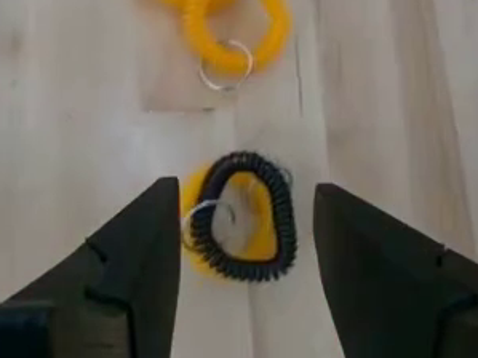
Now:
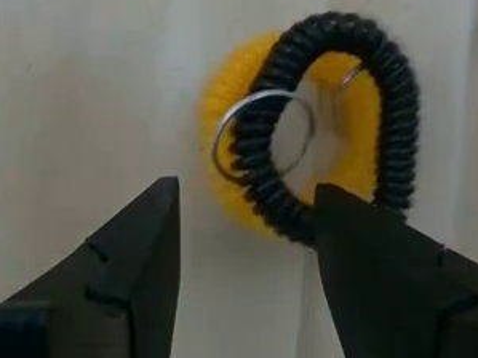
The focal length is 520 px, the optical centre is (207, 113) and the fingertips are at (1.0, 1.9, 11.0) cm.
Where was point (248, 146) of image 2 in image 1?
[200, 232]
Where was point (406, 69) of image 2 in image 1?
[278, 178]
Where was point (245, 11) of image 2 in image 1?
[189, 155]
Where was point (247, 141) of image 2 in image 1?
[199, 229]
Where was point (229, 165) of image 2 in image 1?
[191, 243]
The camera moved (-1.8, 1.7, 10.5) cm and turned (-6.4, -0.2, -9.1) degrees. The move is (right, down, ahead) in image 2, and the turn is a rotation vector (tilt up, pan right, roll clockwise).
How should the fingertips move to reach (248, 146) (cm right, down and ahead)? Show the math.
In image 1: (200, 232)
Lens distortion: small
Without the rotation = (200, 232) rotated by (6.4, 0.2, 9.1) degrees = (188, 170)
Shift in x = 188 − 248 = -60 px
Pixels from centre = 188 − 207 = -19 px
Depth = (focal length × move right − pixels from centre × move ahead) / shift = (520 × (-1.8) − (-19) × 10.5) / (-60) = (-936 − (-199.5)) / (-60) = -736.5 / (-60) = 12.3 cm
Right of the camera = (x − centre x) × depth / focal length = (248 − 207) × 12.3 / 520 = 1.0 cm
Down from the camera = (y − centre y) × depth / focal length = (146 − 113) × 12.3 / 520 = 0.8 cm
Offset = (right, down, depth) − fingertips = (1.0, 0.8, 12.3) − (1.0, 1.9, 11.0) = (0.0, -1.1, 1.3) cm
Between the fingers? no
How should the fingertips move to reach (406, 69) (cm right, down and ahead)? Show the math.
In image 1: (278, 178)
Lens distortion: small
Without the rotation = (278, 178) rotated by (6.4, 0.2, 9.1) degrees = (273, 130)
Shift in x = 273 − 406 = -133 px
Pixels from centre = 273 − 207 = 66 px
Depth = (focal length × move right − pixels from centre × move ahead) / shift = (520 × (-1.8) − 66 × 10.5) / (-133) = (-936 − 693) / (-133) = -1629 / (-133) = 12.2 cm
Right of the camera = (x − centre x) × depth / focal length = (406 − 207) × 12.2 / 520 = 4.7 cm
Down from the camera = (y − centre y) × depth / focal length = (69 − 113) × 12.2 / 520 = -1.0 cm
Offset = (right, down, depth) − fingertips = (4.7, -1.0, 12.2) − (1.0, 1.9, 11.0) = (3.7, -2.9, 1.2) cm
Between the fingers? no
